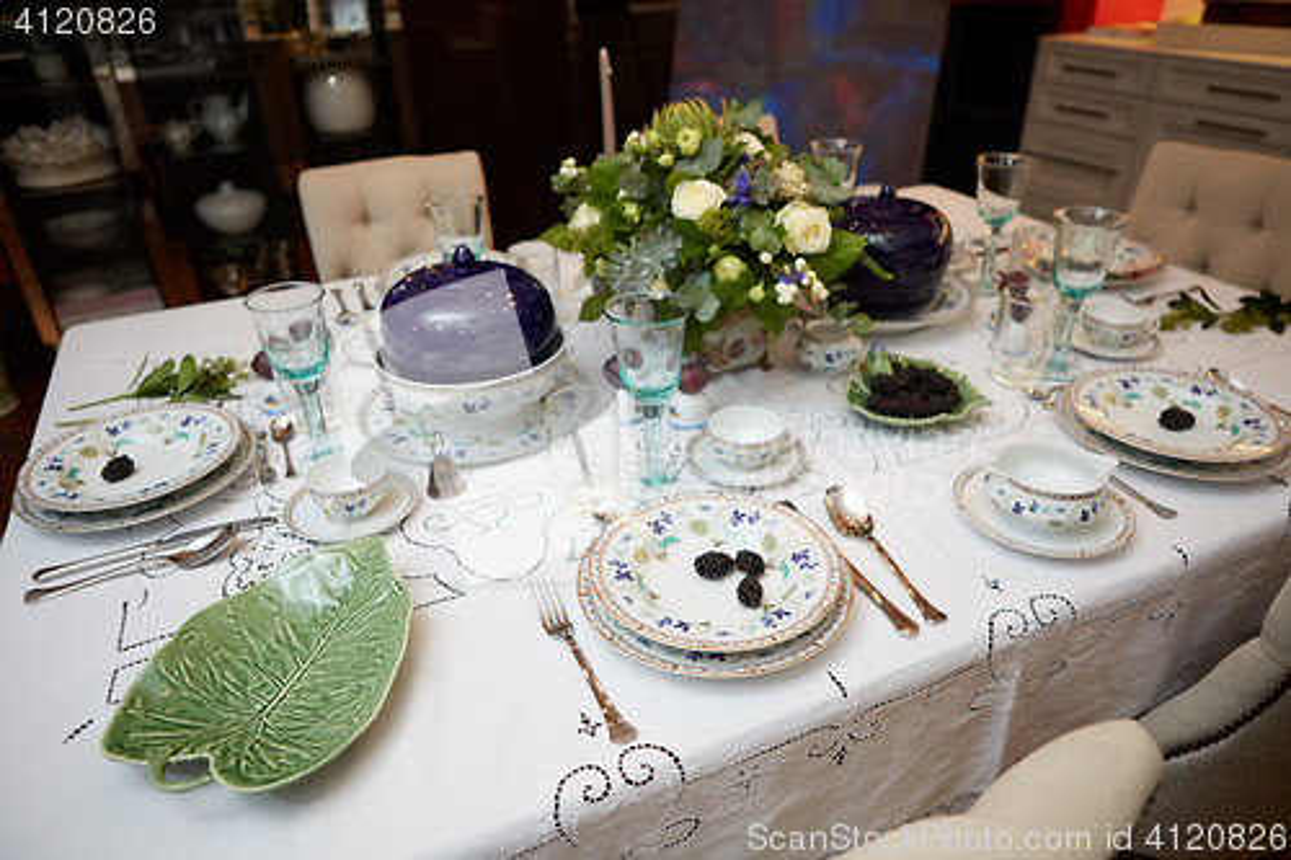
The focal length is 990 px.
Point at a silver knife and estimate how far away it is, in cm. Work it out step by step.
Position in the image: (145, 548)
Opposite edges: (32, 577), (277, 517)
Size in the image = √((277 - 32)² + (577 - 517)²) = 252 px
Actual size ≈ 23.7 cm
Distance = focal length × actual size / size in the image = 990 × 23.7 / 252 = 93.1 cm
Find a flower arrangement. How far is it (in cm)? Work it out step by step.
Position in the image: (711, 220)
Opposite edges: (556, 192), (886, 275)
Size in the image = √((886 - 556)² + (275 - 192)²) = 340 px
Actual size ≈ 37.4 cm
Distance = focal length × actual size / size in the image = 990 × 37.4 / 340 = 108.9 cm
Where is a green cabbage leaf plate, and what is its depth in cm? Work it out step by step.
Position in the image: (272, 675)
Opposite edges: (117, 760), (406, 587)
Size in the image = √((406 - 117)² + (760 - 587)²) = 337 px
Actual size ≈ 26.9 cm
Distance = focal length × actual size / size in the image = 990 × 26.9 / 337 = 79.0 cm
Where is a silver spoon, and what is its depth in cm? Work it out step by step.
Position in the image: (132, 566)
Opposite edges: (24, 600), (236, 535)
Size in the image = √((236 - 24)² + (600 - 535)²) = 222 px
Actual size ≈ 21.0 cm
Distance = focal length × actual size / size in the image = 990 × 21.0 / 222 = 93.6 cm
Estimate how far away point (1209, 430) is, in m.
1.074
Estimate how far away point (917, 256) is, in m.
1.287
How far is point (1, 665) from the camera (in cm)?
82.5
